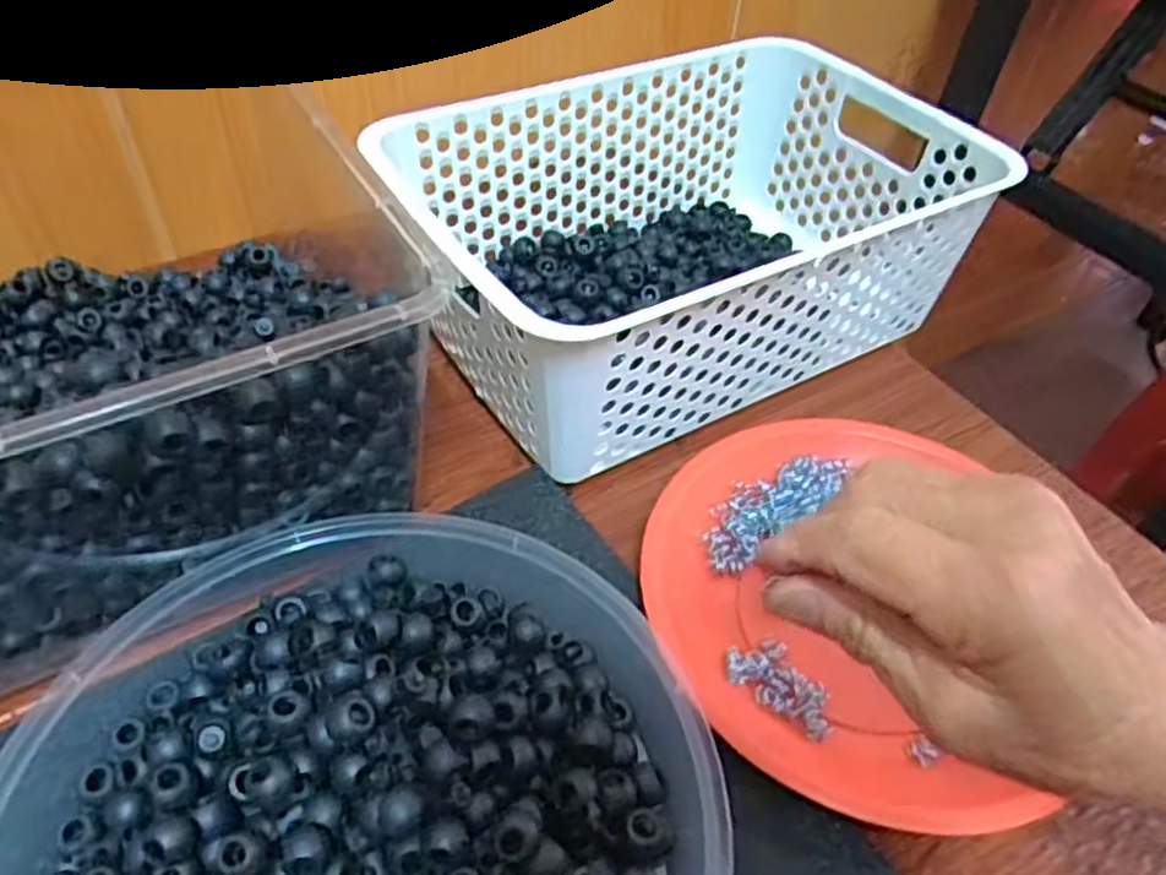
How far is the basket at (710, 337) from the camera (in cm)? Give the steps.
Edges: (457, 367), (1014, 148)
Actual size: about 34.2 cm
Apparent size = sqrt((1014 - 457)^2 + (367 - 148)^2) = 599 px
Focal length: about 820 px
Depth = focal length * actual size / apparent size = 820 * 34.2 / 599 = 46.8 cm
